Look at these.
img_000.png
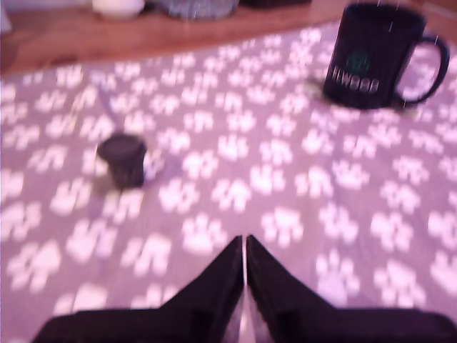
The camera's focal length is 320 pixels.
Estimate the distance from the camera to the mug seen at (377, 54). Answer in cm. 32 cm
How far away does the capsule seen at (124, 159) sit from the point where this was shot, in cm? 23 cm
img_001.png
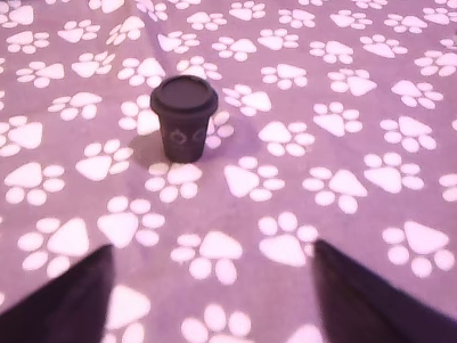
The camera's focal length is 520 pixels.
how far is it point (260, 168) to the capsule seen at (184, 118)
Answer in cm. 6 cm
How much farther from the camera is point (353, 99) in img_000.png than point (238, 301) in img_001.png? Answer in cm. 13 cm
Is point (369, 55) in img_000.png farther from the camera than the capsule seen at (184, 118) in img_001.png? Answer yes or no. Yes
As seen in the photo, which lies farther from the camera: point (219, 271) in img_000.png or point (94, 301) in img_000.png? Point (94, 301) in img_000.png
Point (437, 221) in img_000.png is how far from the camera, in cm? 26 cm
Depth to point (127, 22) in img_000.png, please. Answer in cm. 52 cm
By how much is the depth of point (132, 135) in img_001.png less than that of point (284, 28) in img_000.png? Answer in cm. 24 cm
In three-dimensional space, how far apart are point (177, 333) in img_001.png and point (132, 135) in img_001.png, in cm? 13 cm
